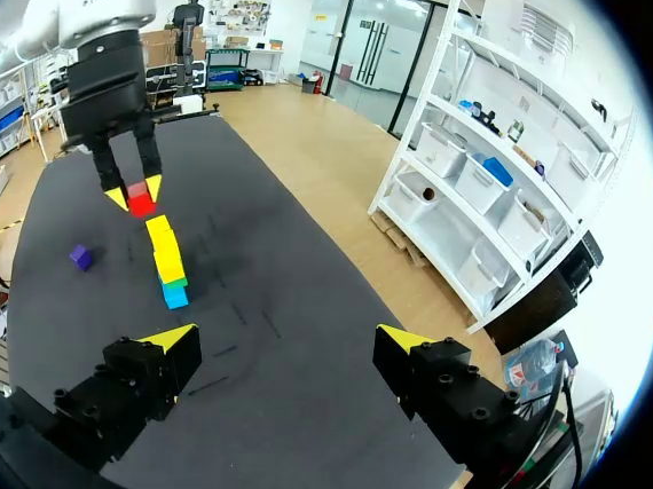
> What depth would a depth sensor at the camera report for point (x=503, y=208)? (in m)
about 1.25 m
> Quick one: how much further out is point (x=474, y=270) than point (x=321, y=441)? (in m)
about 0.99 m
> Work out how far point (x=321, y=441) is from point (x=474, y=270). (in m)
about 1.32 m
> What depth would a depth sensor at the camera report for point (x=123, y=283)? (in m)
about 0.27 m
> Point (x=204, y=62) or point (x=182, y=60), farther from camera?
point (x=204, y=62)
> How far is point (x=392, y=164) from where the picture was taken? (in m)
about 1.45 m
